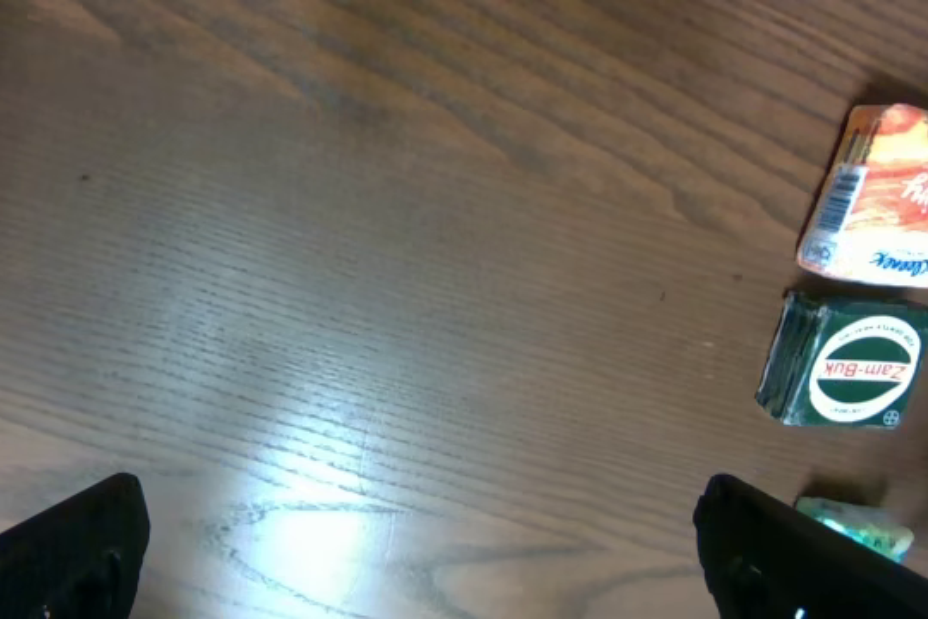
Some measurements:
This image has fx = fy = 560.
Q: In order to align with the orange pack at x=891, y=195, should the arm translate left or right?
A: right
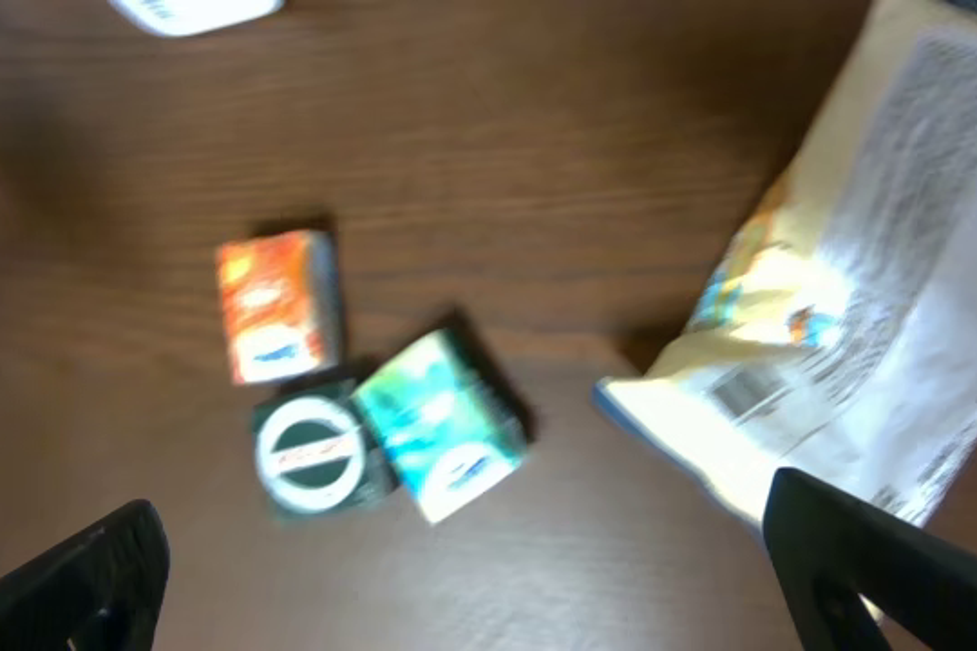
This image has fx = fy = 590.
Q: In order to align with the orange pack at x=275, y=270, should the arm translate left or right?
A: left
